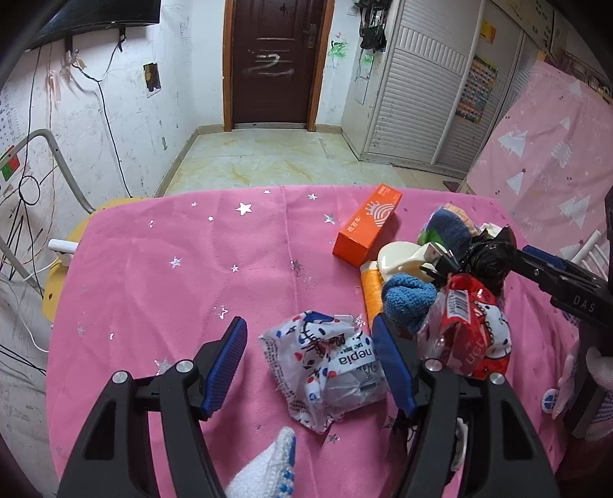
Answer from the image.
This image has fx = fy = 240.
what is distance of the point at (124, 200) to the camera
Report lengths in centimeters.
46.8 cm.
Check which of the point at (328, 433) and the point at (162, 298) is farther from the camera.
The point at (162, 298), by depth.
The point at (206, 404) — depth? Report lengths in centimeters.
Estimated at 6.0 cm.
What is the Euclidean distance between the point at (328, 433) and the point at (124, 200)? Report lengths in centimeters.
They're about 66.6 cm apart.
